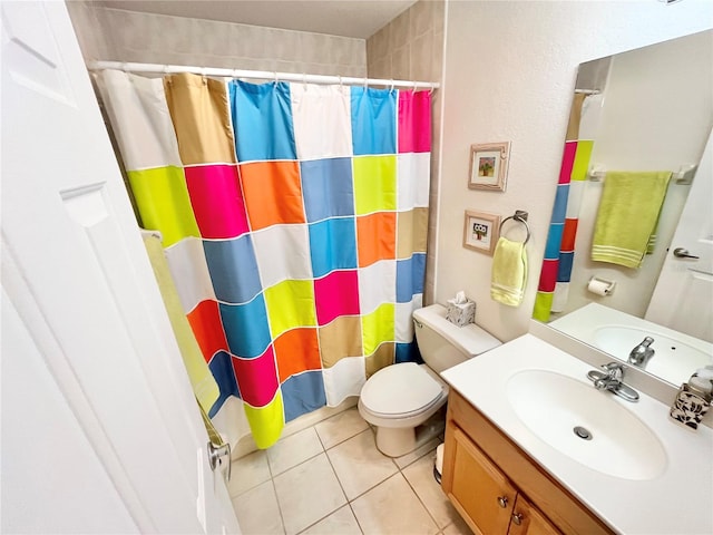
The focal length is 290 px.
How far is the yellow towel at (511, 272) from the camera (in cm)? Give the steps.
Edge pixels: (513, 240), (504, 305)
Actual size ≈ 27.6 cm
Size in pixels = √((513 − 504)² + (305 − 240)²) = 66 px
Depth = focal length × actual size / size in pixels = 290 × 27.6 / 66 = 121.3 cm
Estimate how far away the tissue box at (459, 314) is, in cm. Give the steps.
Edge pixels: (446, 313), (475, 313)
Actual size ≈ 15.2 cm
Size in pixels = 475 − 446 = 29 px
Depth = focal length × actual size / size in pixels = 290 × 15.2 / 29 = 152.0 cm
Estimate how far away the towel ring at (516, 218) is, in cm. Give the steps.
Edge pixels: (524, 210), (524, 244)
Actual size ≈ 14.1 cm
Size in pixels = 244 − 210 = 34 px
Depth = focal length × actual size / size in pixels = 290 × 14.1 / 34 = 120.3 cm
